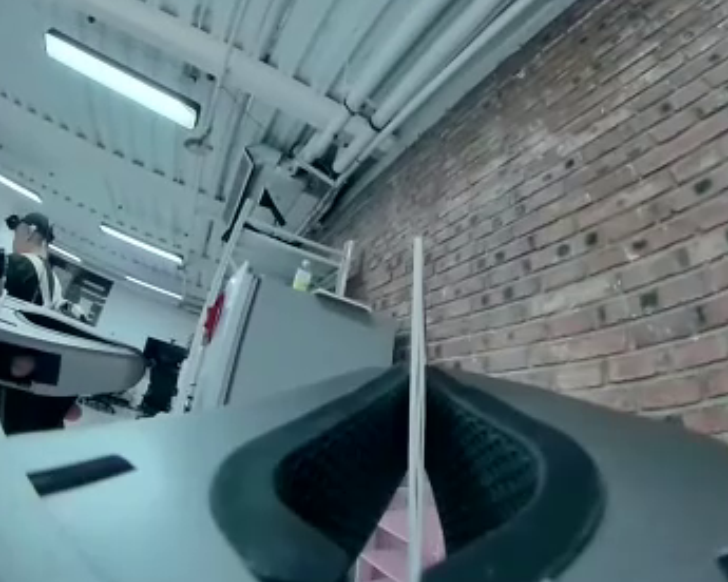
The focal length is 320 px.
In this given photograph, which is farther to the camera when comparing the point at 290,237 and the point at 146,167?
the point at 146,167

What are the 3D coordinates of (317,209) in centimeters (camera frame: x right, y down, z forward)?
(-37.5, -62.3, 245.9)

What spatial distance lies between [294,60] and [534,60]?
145.7 centimetres

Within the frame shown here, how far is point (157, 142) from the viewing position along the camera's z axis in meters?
2.613

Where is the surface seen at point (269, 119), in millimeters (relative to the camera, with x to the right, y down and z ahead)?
(-758, -1246, 2151)

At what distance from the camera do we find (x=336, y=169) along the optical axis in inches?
76.41

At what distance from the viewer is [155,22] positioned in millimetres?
1338

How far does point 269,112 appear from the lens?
209.2cm

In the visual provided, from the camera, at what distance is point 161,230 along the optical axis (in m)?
4.424

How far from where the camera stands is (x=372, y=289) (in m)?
1.577

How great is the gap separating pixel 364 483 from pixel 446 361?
93.4 cm

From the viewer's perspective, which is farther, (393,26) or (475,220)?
(393,26)

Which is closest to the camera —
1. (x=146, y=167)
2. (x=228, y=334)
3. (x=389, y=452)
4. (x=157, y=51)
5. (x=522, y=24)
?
(x=389, y=452)

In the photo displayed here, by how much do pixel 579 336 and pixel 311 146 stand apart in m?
1.854

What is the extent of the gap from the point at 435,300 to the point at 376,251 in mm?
633

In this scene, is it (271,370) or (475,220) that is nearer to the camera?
(271,370)

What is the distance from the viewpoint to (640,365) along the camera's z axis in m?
0.476

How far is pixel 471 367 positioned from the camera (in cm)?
87.8

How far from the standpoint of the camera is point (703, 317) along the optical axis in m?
0.382

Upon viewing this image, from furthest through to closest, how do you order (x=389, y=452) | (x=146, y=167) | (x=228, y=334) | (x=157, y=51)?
1. (x=146, y=167)
2. (x=157, y=51)
3. (x=228, y=334)
4. (x=389, y=452)

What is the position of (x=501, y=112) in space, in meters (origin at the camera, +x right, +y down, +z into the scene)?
(0.524, -0.673, 1.017)

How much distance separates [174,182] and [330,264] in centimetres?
258.3

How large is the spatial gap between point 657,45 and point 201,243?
5.145 m
